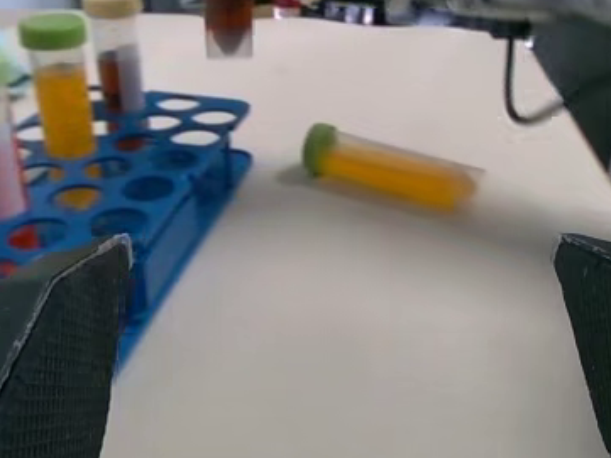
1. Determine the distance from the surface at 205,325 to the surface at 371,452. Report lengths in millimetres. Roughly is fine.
101
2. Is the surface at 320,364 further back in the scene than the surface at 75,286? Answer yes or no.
yes
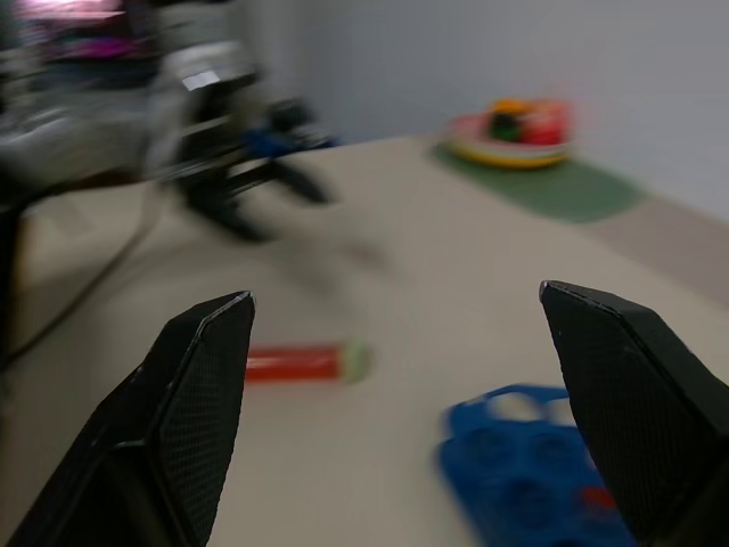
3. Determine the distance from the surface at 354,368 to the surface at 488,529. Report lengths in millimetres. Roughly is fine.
141
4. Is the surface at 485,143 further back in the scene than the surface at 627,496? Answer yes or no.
yes
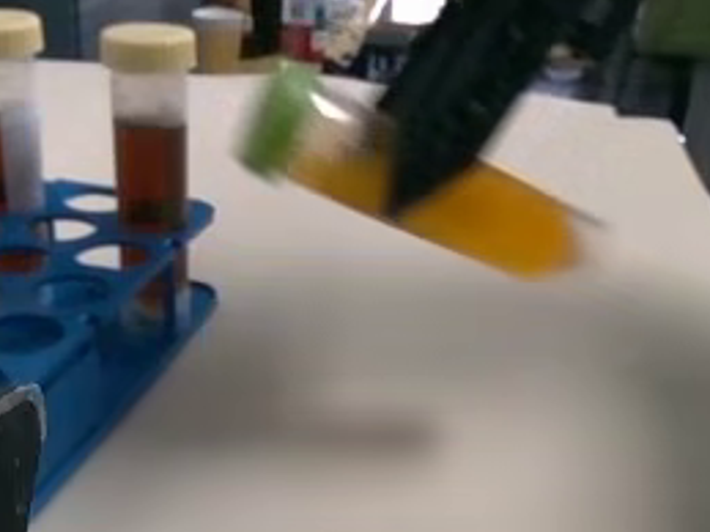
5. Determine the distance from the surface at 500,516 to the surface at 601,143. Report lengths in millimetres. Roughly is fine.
472
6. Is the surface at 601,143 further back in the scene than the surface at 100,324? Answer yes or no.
yes
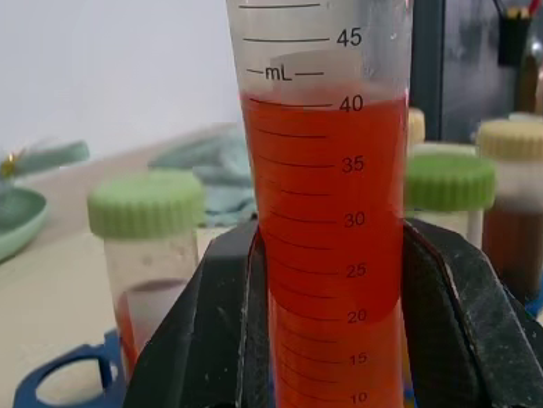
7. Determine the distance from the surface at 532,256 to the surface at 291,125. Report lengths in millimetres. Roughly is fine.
189
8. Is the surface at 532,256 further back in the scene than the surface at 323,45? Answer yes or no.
yes
